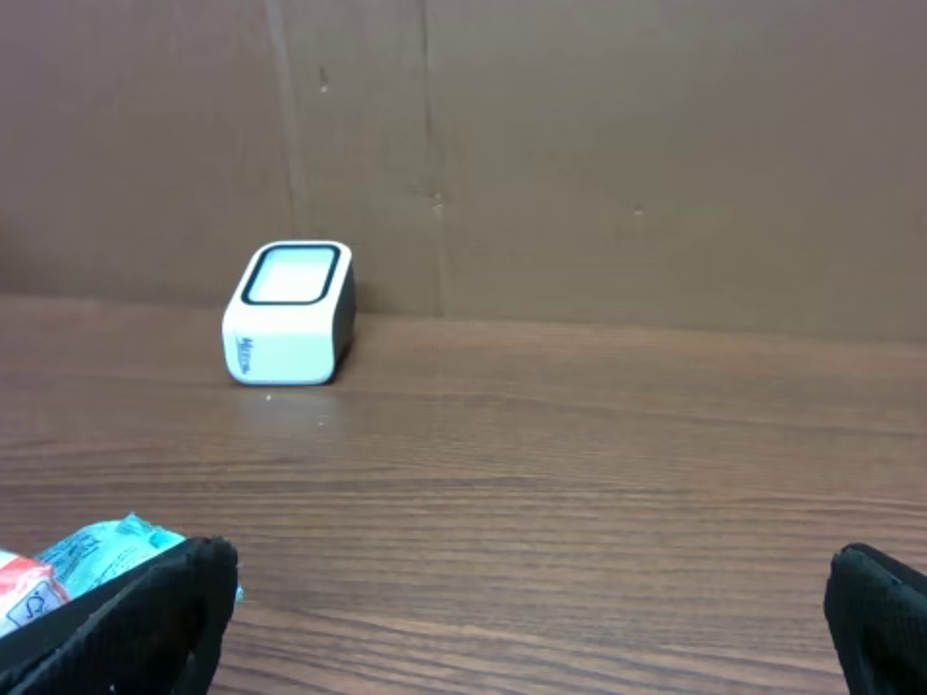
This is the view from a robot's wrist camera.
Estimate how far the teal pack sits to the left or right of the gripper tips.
left by 133 mm
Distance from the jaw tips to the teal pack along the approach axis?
78 mm
